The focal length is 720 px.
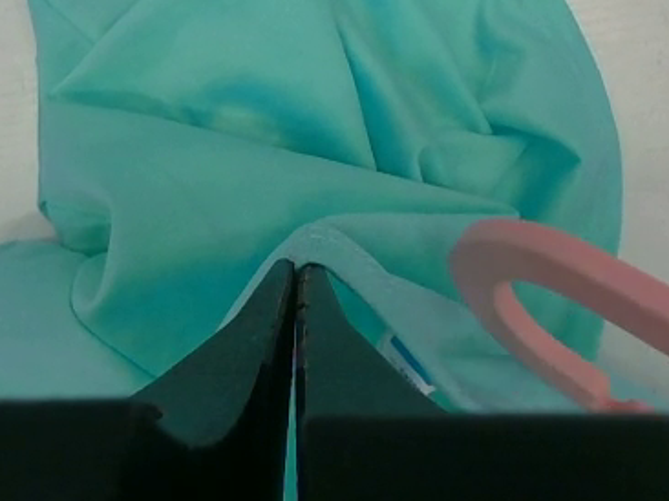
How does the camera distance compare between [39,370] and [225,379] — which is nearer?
[225,379]

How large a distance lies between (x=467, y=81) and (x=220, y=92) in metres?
0.099

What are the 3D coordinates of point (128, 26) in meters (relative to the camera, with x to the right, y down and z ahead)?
(-0.076, -0.083, 0.257)

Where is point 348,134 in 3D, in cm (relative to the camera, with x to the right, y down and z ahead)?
(0.5, -4.3, 26.2)

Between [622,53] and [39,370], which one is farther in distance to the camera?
[622,53]

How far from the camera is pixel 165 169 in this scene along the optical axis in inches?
9.81

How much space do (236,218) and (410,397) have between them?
16.7 cm

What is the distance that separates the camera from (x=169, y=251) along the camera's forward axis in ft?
0.806

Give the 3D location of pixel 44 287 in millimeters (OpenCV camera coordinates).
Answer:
(-109, 14, 269)

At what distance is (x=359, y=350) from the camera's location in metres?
0.103

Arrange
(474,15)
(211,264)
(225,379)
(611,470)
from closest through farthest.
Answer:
1. (611,470)
2. (225,379)
3. (211,264)
4. (474,15)

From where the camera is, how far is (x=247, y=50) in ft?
0.825

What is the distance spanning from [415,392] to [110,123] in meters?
0.201

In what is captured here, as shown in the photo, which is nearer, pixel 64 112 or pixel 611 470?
pixel 611 470

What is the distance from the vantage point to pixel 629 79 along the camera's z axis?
299mm

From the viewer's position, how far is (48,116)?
0.871ft

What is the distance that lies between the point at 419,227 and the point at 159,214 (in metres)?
0.089

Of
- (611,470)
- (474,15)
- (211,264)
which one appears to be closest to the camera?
(611,470)

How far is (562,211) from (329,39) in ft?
0.380

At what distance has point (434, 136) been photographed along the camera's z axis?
27.4 centimetres

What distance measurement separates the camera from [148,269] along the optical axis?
0.808 ft

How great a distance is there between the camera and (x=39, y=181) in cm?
28.1
